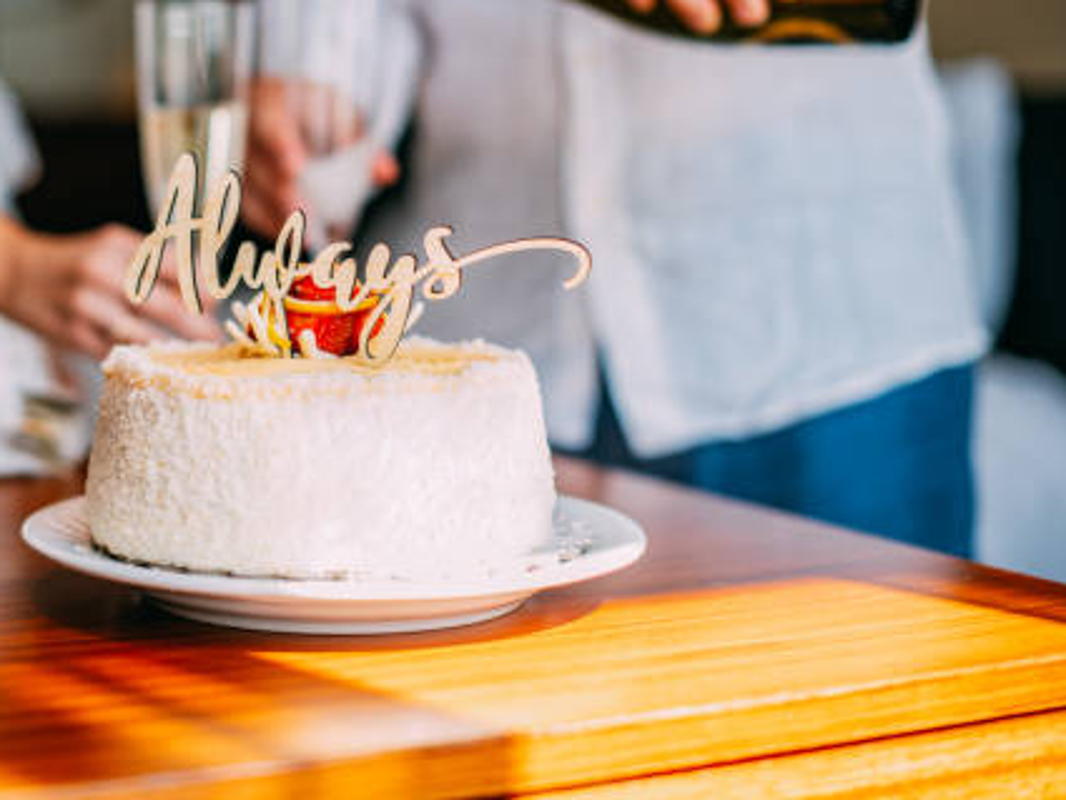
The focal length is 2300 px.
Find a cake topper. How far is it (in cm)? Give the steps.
Location: (312, 284)
Edges: (136, 254), (578, 284)
Apparent size = sqrt((578 - 136)^2 + (284 - 254)^2) = 443 px
Actual size: about 19.1 cm
Distance = focal length * actual size / apparent size = 2300 * 19.1 / 443 = 99.2 cm
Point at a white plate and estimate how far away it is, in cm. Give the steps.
Location: (349, 600)
Edges: (38, 550), (640, 555)
Apparent size = sqrt((640 - 38)^2 + (555 - 550)^2) = 602 px
Actual size: about 24.0 cm
Distance = focal length * actual size / apparent size = 2300 * 24.0 / 602 = 91.7 cm
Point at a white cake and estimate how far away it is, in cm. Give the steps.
Location: (319, 460)
Edges: (94, 460), (550, 465)
Apparent size = sqrt((550 - 94)^2 + (465 - 460)^2) = 456 px
Actual size: about 18.3 cm
Distance = focal length * actual size / apparent size = 2300 * 18.3 / 456 = 92.3 cm
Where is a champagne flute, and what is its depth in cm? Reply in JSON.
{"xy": [191, 89], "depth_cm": 124.3}
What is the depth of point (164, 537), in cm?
93.3
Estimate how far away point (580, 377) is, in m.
1.536
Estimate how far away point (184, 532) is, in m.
0.927
